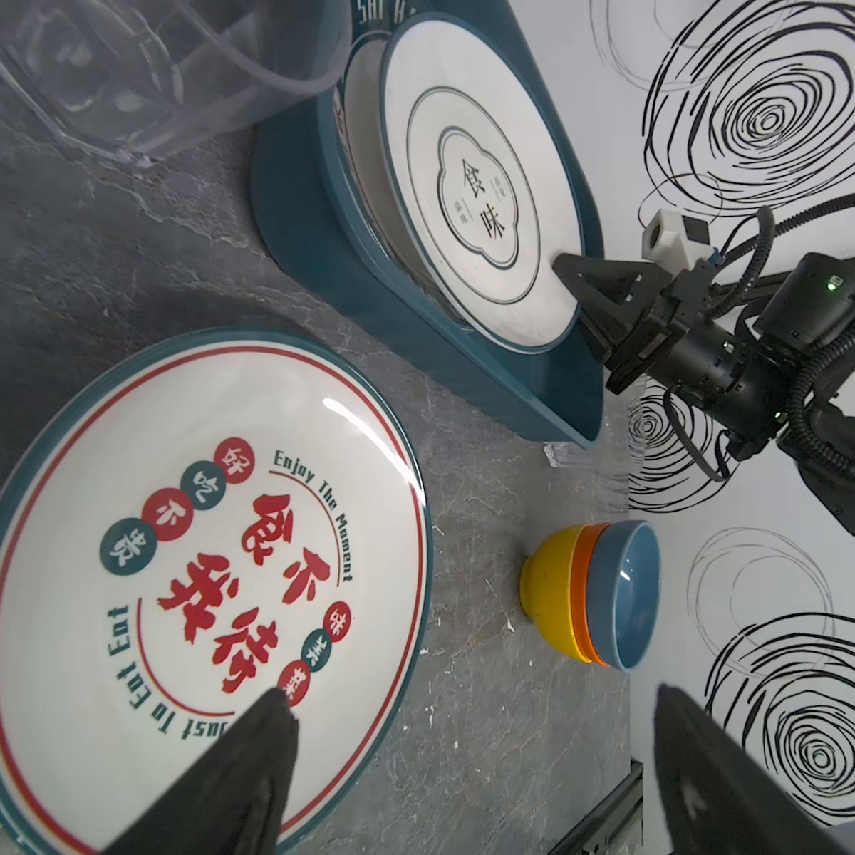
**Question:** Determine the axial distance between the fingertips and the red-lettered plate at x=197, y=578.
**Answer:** Approx. 8.2 centimeters

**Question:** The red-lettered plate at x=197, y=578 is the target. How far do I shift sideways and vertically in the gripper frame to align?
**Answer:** 10.7 centimeters to the left; 4.2 centimeters down

